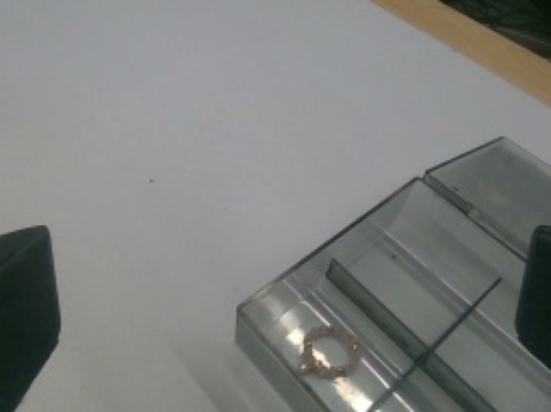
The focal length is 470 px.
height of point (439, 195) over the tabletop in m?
0.043 meters

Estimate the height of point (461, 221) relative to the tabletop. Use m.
0.038 meters

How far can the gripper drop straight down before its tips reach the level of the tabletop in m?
0.127 meters

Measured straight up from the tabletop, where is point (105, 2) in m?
0.000 meters

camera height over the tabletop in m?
0.219 meters

